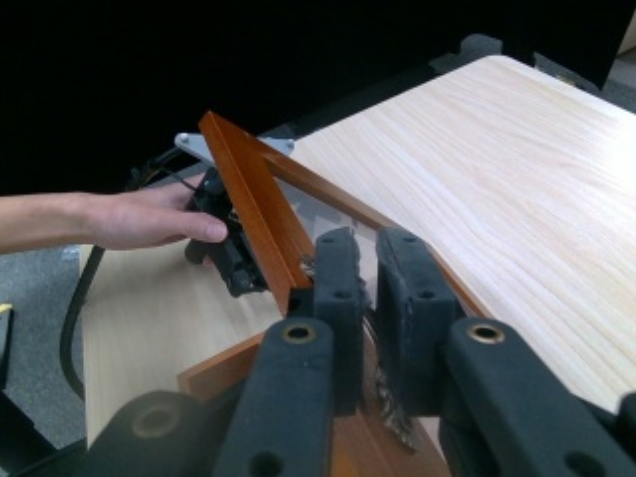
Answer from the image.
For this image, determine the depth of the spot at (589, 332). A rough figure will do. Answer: 0.31 m.
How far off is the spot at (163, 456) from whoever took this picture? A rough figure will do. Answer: 0.05 m.
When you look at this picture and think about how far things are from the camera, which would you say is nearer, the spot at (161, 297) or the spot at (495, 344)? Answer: The spot at (495, 344).
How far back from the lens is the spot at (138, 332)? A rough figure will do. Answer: 0.40 m.
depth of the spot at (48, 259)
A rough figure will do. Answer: 1.62 m.
